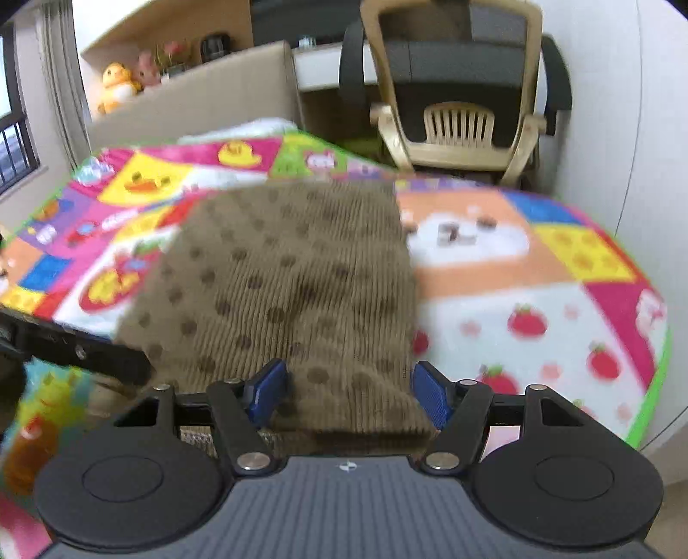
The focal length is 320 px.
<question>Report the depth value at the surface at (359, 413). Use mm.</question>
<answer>about 129 mm</answer>
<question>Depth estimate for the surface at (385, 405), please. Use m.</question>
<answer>about 0.132 m</answer>
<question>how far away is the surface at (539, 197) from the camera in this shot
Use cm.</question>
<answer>about 36.9 cm</answer>
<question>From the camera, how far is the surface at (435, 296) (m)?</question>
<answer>about 0.235 m</answer>
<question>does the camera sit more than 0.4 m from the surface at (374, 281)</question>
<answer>nope</answer>
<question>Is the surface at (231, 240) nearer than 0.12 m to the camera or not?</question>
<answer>nope</answer>
